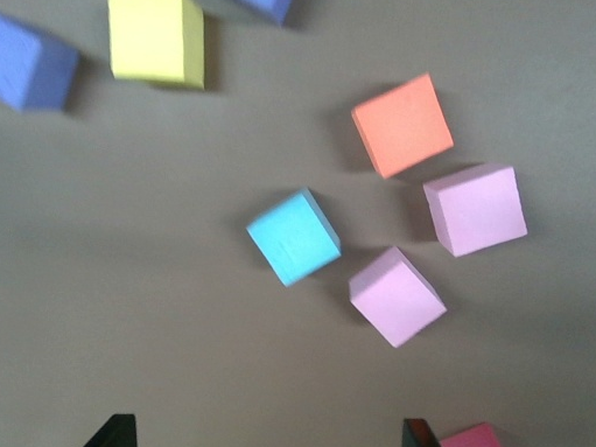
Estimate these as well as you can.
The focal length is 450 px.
**Question:** Reading the picture as a north-up map, is the orange block @ x=402, y=127 further north than the light blue block @ x=293, y=235?
**Answer:** yes

**Question:** Taking the orange block @ x=402, y=127 as zero, is the gripper's sideways error toward the camera's left or right?
**Answer:** left

**Question:** Which of the orange block @ x=402, y=127 or the light blue block @ x=293, y=235 sits with a smaller gap to the image's lower border?
**Answer:** the light blue block

**Question:** From the middle of the image, which direction, left or right, should a sideways sweep go so that it meets the orange block @ x=402, y=127 on its way to the border?
**Answer:** right

